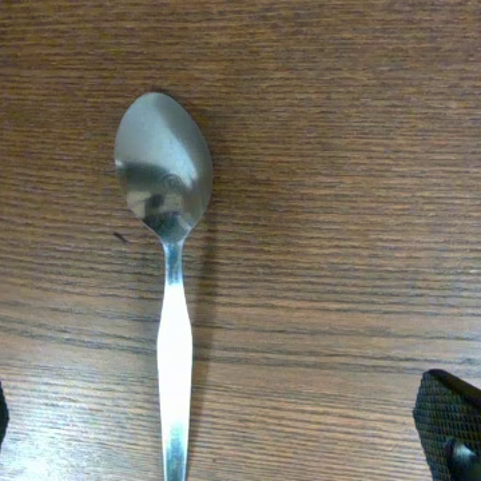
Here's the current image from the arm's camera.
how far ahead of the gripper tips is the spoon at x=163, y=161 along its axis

2.0 inches

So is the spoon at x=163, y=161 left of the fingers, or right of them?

Left

